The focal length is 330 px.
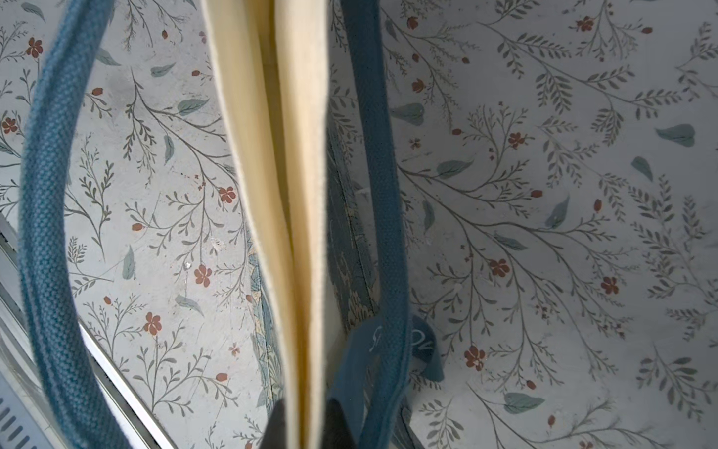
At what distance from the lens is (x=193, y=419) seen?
282 mm

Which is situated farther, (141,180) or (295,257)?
(141,180)

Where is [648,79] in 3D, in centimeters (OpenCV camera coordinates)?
(24.6, -11.6, 32.9)

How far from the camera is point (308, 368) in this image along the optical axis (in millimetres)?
75

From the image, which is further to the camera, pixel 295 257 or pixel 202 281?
pixel 202 281

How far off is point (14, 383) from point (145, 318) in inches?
5.57

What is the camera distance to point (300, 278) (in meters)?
0.083

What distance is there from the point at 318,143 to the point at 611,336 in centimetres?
33.4

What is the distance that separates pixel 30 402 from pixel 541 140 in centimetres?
52.1

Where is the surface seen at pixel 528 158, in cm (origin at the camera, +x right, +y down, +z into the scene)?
(14.5, -5.4, 31.8)

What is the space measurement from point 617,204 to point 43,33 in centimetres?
56.1

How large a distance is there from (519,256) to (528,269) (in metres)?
0.012

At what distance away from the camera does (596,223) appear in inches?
12.50

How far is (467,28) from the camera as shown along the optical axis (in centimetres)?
32.2

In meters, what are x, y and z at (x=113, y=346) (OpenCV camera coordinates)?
(-0.231, 0.107, 0.280)

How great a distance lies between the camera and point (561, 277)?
0.312 metres

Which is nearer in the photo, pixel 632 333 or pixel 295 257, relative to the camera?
pixel 295 257

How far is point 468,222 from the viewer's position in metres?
0.310

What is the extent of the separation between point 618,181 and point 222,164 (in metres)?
0.350

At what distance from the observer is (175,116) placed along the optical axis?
29.9 cm

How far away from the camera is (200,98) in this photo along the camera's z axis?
11.87 inches
